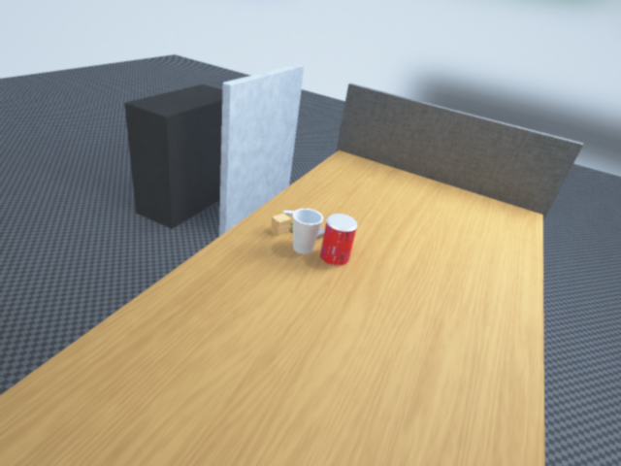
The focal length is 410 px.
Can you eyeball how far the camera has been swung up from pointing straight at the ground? 57 degrees
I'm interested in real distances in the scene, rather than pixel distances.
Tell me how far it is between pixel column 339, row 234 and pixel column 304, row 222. 13 centimetres
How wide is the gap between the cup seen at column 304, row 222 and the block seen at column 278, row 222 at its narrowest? 4 centimetres
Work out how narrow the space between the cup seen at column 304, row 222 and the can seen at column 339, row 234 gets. 1 centimetre
